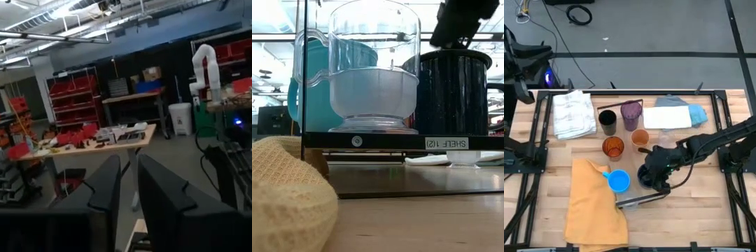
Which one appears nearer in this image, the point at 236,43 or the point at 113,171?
the point at 113,171

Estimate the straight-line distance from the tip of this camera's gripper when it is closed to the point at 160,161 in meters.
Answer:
3.898

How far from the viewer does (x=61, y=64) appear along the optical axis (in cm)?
632.2

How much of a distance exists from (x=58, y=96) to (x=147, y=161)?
6238 millimetres

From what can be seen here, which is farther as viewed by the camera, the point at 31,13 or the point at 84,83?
the point at 84,83

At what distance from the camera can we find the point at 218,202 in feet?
0.206

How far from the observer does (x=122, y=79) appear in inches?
215.71

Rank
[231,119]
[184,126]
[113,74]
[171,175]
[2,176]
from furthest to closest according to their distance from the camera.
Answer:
[113,74]
[184,126]
[231,119]
[2,176]
[171,175]

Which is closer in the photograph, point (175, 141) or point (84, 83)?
point (175, 141)

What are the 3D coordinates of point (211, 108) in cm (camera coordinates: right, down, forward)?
(88.9, -18.0, 243.8)

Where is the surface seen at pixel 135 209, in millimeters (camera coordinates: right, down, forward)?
(109, 994, 2691)

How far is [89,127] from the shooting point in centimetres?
325.0

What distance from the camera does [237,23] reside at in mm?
5547

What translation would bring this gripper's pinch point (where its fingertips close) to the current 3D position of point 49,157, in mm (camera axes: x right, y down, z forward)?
(-967, 371, 2674)

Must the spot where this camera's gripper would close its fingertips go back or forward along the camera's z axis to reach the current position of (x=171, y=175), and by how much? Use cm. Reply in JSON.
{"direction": "back", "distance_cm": 2.8}

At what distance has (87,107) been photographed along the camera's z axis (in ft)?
19.010

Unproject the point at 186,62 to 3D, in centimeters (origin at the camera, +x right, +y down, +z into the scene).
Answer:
(139.5, -148.6, 535.4)

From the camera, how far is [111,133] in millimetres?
2864

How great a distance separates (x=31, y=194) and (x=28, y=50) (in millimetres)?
4245

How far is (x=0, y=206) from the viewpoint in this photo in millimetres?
3216

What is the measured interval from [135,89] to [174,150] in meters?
1.929

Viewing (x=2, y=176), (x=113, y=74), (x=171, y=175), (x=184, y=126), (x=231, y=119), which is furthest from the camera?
(x=113, y=74)

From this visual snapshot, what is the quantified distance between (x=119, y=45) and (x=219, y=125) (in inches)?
170.43

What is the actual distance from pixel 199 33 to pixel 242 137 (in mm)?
3461

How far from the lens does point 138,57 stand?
565.6cm

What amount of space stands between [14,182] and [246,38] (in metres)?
5.186

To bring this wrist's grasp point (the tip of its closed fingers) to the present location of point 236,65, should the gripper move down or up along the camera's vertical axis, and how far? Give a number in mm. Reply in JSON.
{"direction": "up", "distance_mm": 1147}
